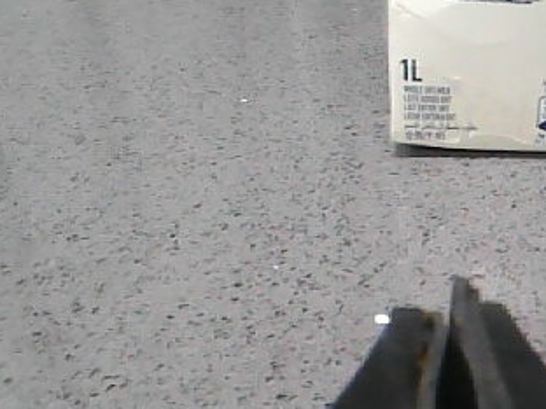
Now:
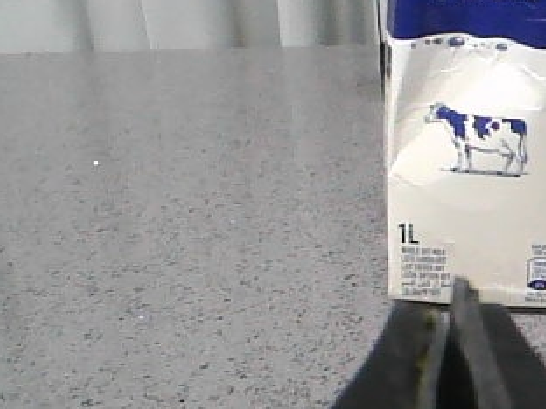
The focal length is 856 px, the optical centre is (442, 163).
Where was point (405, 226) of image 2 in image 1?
[407, 62]
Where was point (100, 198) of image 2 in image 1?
[87, 58]
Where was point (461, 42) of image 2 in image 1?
out of view
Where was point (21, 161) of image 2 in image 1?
[5, 26]
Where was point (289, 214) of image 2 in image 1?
[286, 71]
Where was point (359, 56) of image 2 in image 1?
out of view
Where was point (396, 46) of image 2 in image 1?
out of view
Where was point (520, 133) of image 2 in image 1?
out of view
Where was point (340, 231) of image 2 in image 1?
[339, 87]
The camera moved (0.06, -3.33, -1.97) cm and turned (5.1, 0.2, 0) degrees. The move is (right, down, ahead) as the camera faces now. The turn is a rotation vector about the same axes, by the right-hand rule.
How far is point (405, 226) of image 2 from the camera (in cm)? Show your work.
Same point in image 1: (407, 62)
Lens distortion: small
Without the rotation = (407, 62) rotated by (-5.1, -0.2, 0) degrees = (404, 139)
Disparity in y = 139 - 226 = -87 px
Pixels from centre = 139 - 163 = -24 px
Depth = (focal length · move down - pixels from centre · move ahead) / disparity = (856 · (-3.33) - (-24) · (-1.97)) / (-87) = (-2850.48 - 47.28) / (-87) = -2897.76 / (-87) = 33.3 cm
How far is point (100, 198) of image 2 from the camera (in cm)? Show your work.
Same point in image 1: (87, 58)
Lens distortion: small
Without the rotation = (87, 58) rotated by (-5.1, -0.2, 0) degrees = (86, 135)
Disparity in y = 135 - 198 = -63 px
Pixels from centre = 135 - 163 = -28 px
Depth = (focal length · move down - pixels from centre · move ahead) / disparity = (856 · (-3.33) - (-28) · (-1.97)) / (-63) = (-2850.48 - 55.16) / (-63) = -2905.64 / (-63) = 46.1 cm
